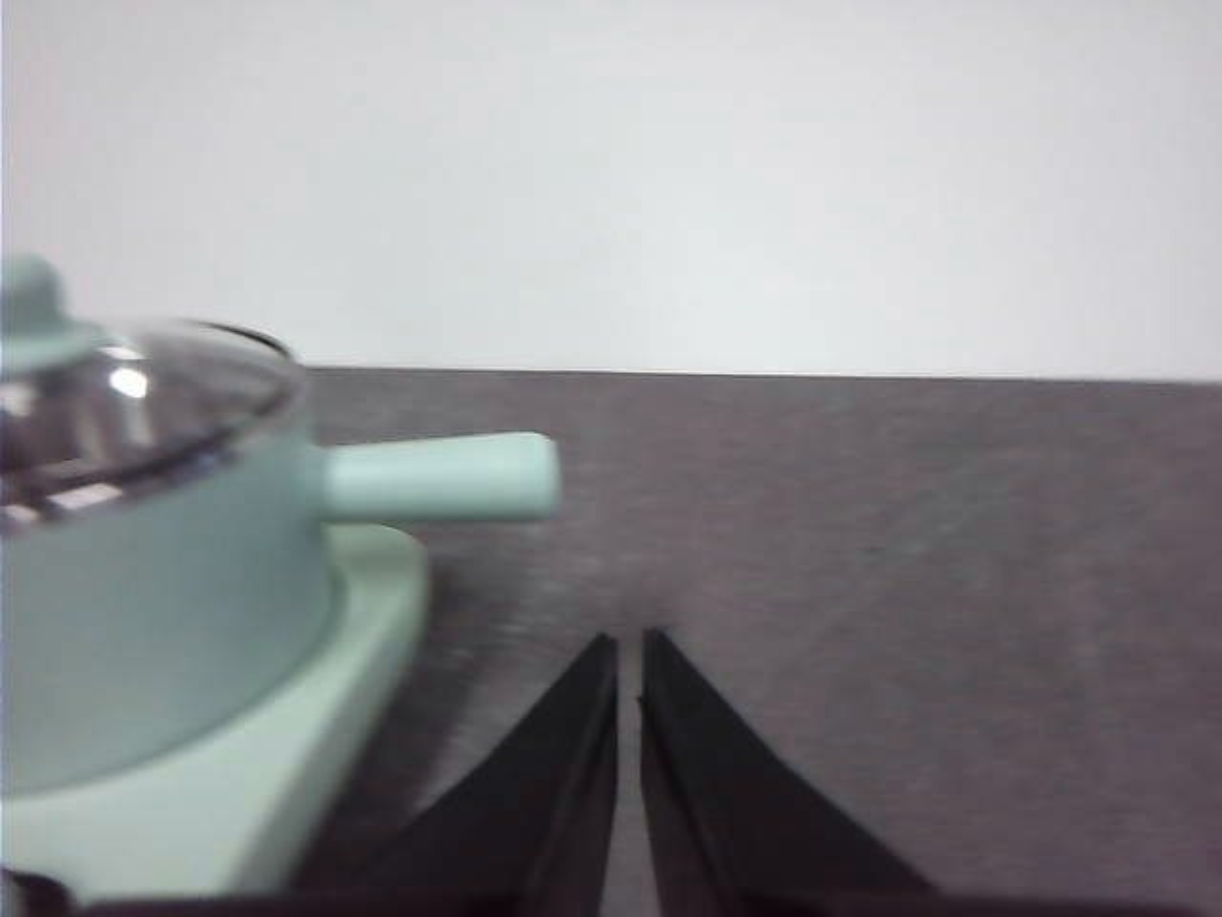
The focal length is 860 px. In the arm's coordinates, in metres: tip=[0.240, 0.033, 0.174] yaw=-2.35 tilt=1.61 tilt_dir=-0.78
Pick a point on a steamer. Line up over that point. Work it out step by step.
Steamer: at (144, 595)
Where the gripper would land: below the image
Error right in the image ≈ -0.138 m
Error up in the image ≈ 0.107 m
Image right, in the arm's axes = (cos(yaw), sin(yaw)) = (cos(-2.35), sin(-2.35)) = (-0.703, -0.711)
Image up, in the arm's axes = (-sin(yaw), cos(yaw)) = (0.711, -0.703)
Move = error right * image right + error up * image up = -0.138 * (-0.703, -0.711) + 0.107 * (0.711, -0.703) = (0.173, 0.023) m
Target = tip + move = (0.240, 0.033) + (0.173, 0.023) = (0.413, 0.056) m
Distance to move = sqrt(0.173^2 + 0.023^2) = 0.175 m
Lined up already (within 0.02 m)? 0.175 >= 0.02, so no
